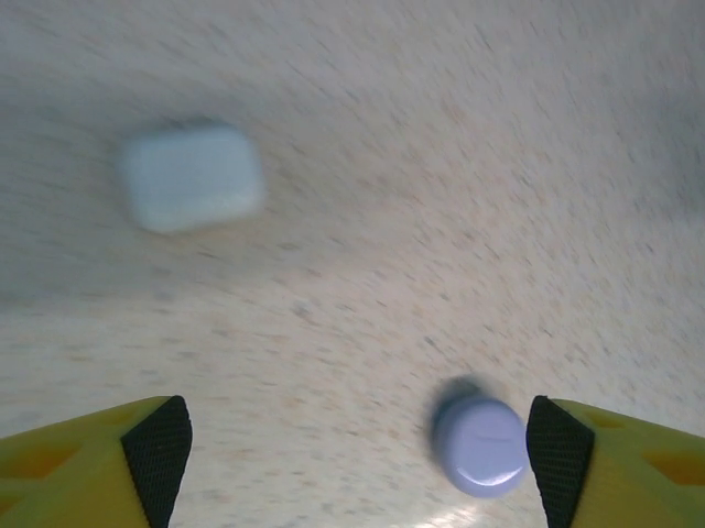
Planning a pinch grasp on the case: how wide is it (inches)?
2.1 inches
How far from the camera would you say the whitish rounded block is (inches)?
7.4 inches
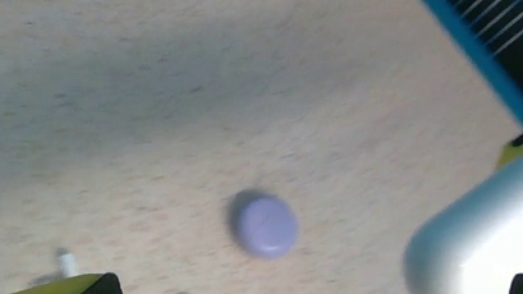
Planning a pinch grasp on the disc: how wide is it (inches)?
1.9 inches
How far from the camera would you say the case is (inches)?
5.0 inches
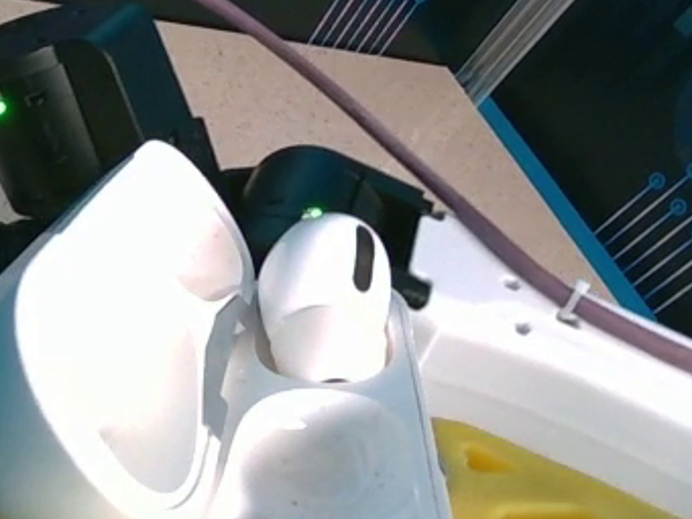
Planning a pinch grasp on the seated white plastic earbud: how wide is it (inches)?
0.6 inches
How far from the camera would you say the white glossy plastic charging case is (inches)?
2.5 inches
